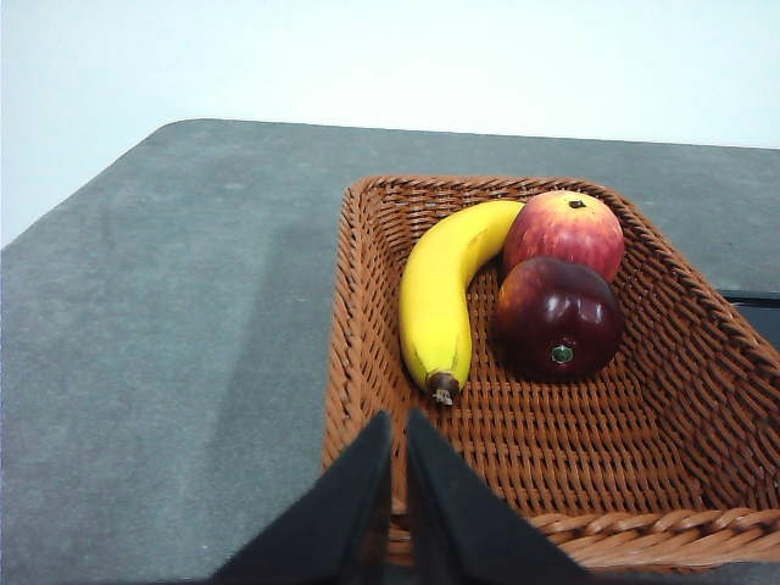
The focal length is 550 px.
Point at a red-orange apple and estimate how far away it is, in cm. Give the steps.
Pixel: (567, 226)
Endpoints: (508, 232), (622, 237)
Span in pixels = sqrt((622 - 508)**2 + (237 - 232)**2) = 114 px
True span ~ 6.6 cm
Depth = focal length * true span / span in pixels = 550 * 6.6 / 114 = 31.8 cm
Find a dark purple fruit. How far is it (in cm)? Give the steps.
Pixel: (558, 317)
Endpoints: (497, 308), (620, 335)
Span in pixels = sqrt((620 - 497)**2 + (335 - 308)**2) = 126 px
True span ~ 6.2 cm
Depth = focal length * true span / span in pixels = 550 * 6.2 / 126 = 27.1 cm
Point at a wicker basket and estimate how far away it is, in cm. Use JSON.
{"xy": [642, 466], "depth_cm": 25.7}
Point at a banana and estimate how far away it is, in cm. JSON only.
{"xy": [445, 258], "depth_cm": 32.8}
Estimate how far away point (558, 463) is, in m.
0.257
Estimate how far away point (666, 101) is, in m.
0.693
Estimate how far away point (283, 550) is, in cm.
7.2
